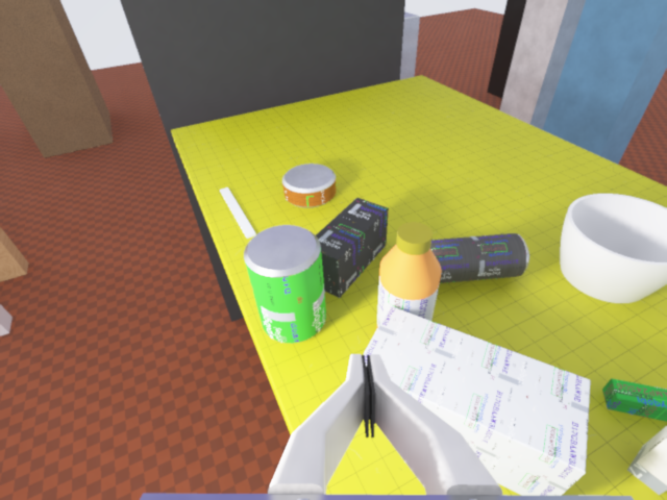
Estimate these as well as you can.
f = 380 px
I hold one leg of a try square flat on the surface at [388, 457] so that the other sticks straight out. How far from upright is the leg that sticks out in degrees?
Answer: 0°
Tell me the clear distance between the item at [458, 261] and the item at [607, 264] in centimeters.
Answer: 4.3cm
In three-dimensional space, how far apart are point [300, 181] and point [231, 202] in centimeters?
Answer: 11.8cm
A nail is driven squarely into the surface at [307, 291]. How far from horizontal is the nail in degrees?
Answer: 0°
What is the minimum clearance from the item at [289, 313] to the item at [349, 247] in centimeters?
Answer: 1.5cm
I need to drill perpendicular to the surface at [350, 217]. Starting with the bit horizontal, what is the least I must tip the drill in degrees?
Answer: 90°
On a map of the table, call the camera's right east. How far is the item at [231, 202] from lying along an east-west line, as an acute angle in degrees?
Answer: 62°
